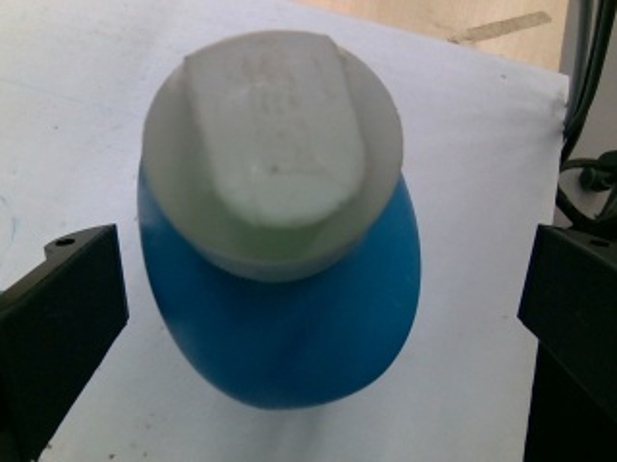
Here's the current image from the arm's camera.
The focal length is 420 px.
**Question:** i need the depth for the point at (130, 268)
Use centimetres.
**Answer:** The camera is 23.7 cm from the point at (130, 268).

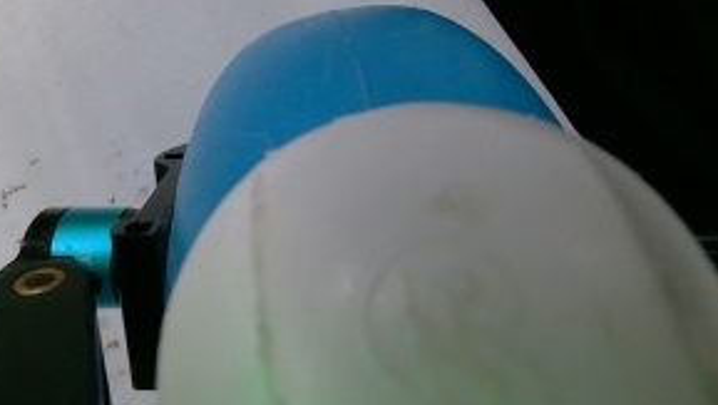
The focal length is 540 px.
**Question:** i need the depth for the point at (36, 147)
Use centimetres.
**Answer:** The camera is 25.0 cm from the point at (36, 147).

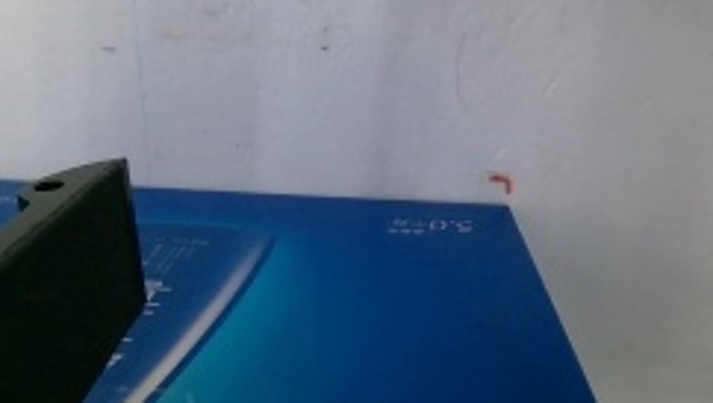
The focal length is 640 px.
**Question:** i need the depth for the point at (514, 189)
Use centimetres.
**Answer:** The camera is 26.6 cm from the point at (514, 189).

